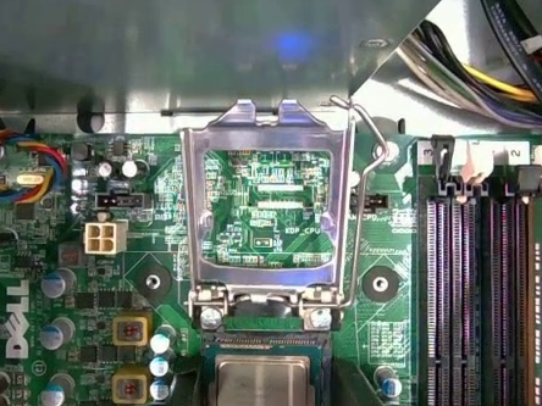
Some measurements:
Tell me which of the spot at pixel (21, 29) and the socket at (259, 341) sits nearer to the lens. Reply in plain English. In this photo, of the spot at pixel (21, 29) and the socket at (259, 341), the one closer to the camera is the spot at pixel (21, 29).
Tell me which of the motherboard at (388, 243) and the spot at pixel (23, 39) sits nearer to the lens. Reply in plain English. In this photo, of the motherboard at (388, 243) and the spot at pixel (23, 39), the one closer to the camera is the spot at pixel (23, 39).
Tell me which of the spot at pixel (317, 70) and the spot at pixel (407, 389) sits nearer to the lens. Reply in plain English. In this photo, of the spot at pixel (317, 70) and the spot at pixel (407, 389), the one closer to the camera is the spot at pixel (317, 70).
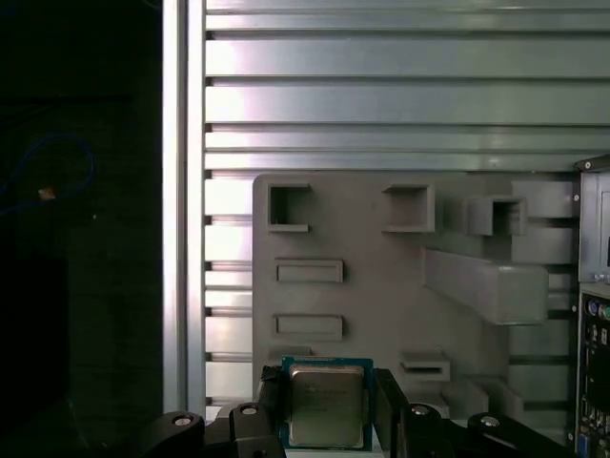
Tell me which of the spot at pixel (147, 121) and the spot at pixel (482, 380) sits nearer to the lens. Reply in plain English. In this photo, of the spot at pixel (147, 121) and the spot at pixel (482, 380), the one closer to the camera is the spot at pixel (482, 380).
